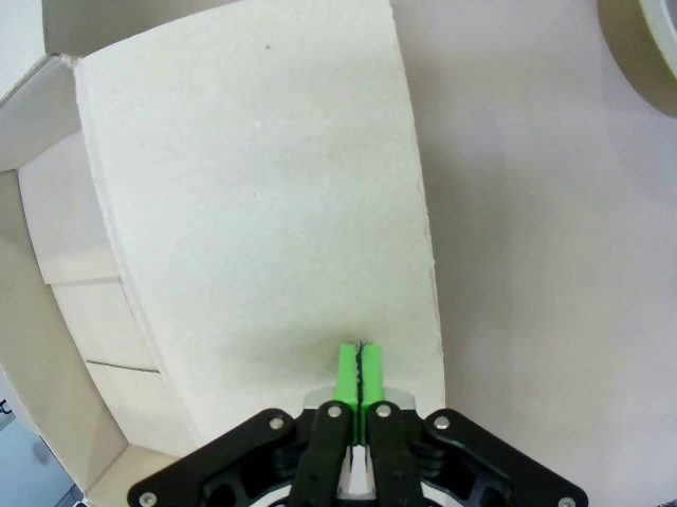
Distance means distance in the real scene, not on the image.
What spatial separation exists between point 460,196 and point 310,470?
6.37 inches

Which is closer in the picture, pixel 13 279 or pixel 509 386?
pixel 509 386

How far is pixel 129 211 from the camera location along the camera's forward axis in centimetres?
12.4

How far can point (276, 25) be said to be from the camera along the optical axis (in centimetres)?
9.5

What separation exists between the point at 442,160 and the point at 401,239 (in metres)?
0.094

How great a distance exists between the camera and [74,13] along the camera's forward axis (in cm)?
11.0

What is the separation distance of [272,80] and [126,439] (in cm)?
45.3

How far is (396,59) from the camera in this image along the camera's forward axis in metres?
0.097

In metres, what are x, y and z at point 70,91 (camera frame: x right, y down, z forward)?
(-0.143, -0.092, 0.150)

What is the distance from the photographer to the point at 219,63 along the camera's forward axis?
10.0cm

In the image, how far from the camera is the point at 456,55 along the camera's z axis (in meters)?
0.168

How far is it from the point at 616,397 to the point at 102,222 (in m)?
0.418

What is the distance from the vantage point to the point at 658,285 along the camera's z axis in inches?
7.03

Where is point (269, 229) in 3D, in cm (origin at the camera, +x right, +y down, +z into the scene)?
(-2.2, -1.1, 11.8)

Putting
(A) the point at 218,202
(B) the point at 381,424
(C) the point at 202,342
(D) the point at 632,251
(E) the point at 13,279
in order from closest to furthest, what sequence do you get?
1. (B) the point at 381,424
2. (A) the point at 218,202
3. (C) the point at 202,342
4. (D) the point at 632,251
5. (E) the point at 13,279

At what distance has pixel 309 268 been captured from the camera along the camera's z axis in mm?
123

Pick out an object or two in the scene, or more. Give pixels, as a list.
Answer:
- tape roll (651, 43)

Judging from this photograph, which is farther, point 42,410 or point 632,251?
point 42,410
